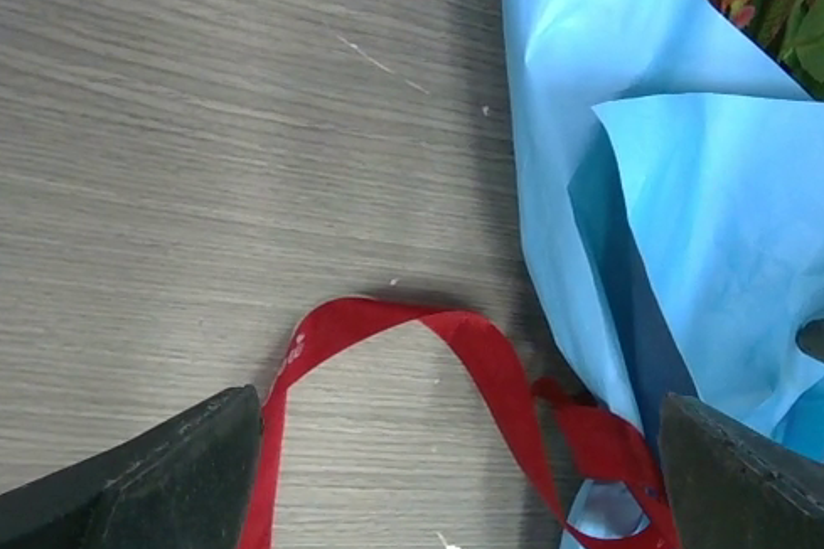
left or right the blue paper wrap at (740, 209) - Right.
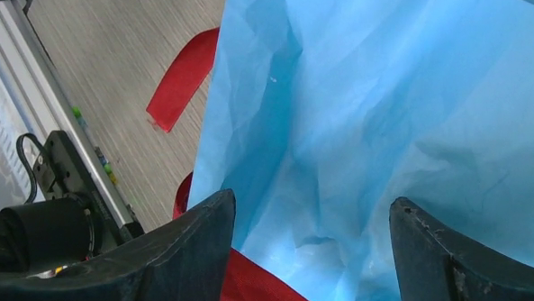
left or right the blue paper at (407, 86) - Right.
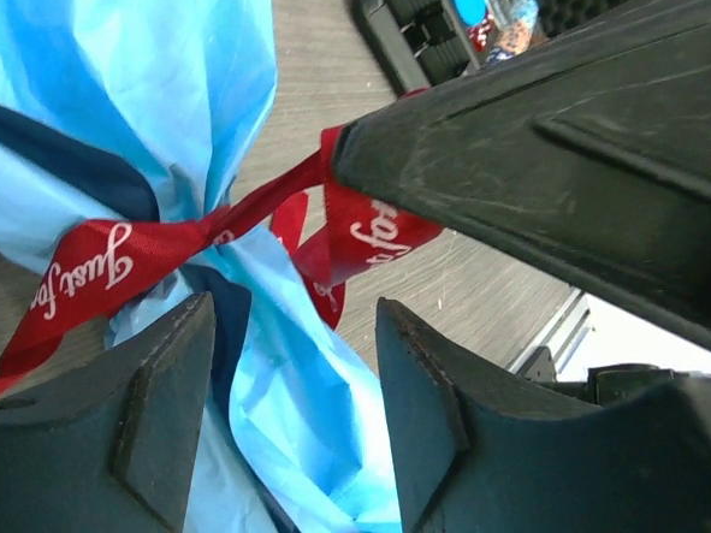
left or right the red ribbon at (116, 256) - Left.
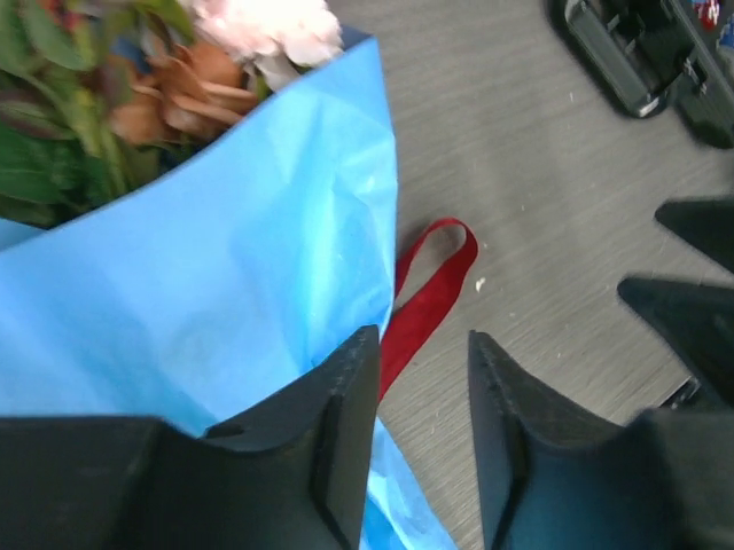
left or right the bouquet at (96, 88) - Left.
